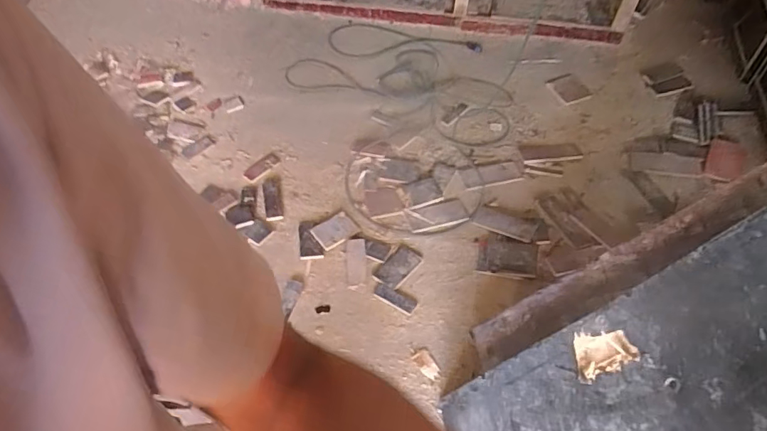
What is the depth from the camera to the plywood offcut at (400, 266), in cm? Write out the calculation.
Opposite edges: (414, 249), (381, 282)
Real size across the view ≈ 17.0 cm
Size in the image = sqrt((414 - 381)^2 + (282 - 249)^2) = 47 px
Focal length ≈ 500 px
Distance from the camera = focal length * real size / size in the image = 500 * 17.0 / 47 = 180.9 cm
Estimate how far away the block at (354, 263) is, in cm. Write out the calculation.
Opposite edges: (354, 238), (357, 286)
Real size across the view ≈ 17.5 cm
Size in the image = sqrt((357 - 354)^2 + (286 - 238)^2) = 48 px
Distance from the camera = focal length * real size / size in the image = 500 * 17.5 / 48 = 182.3 cm
